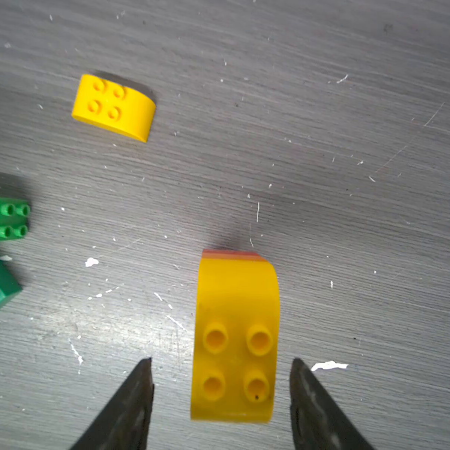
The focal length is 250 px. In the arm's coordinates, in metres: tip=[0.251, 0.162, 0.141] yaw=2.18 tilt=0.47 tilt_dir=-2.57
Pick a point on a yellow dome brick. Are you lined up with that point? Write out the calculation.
Yellow dome brick: at (234, 338)
Where the gripper would land: (228, 370)
Gap right in the image ≈ 0.003 m
Gap up in the image ≈ 0.013 m
Image right, in the arm's axes = (cos(yaw), sin(yaw)) = (cos(2.18), sin(2.18)) = (-0.572, 0.820)
Image up, in the arm's axes = (-sin(yaw), cos(yaw)) = (-0.820, -0.572)
Move = gap right × image right + gap up × image up = 0.003 × (-0.572, 0.820) + 0.013 × (-0.820, -0.572) = (-0.012, -0.005) m
Target = tip + move = (0.251, 0.162) + (-0.012, -0.005) = (0.239, 0.157) m
Length of the move = √((-0.012)² + (-0.005)²) = 0.013 m
Lined up (within 0.02 m)? 0.013 < 0.02, so yes
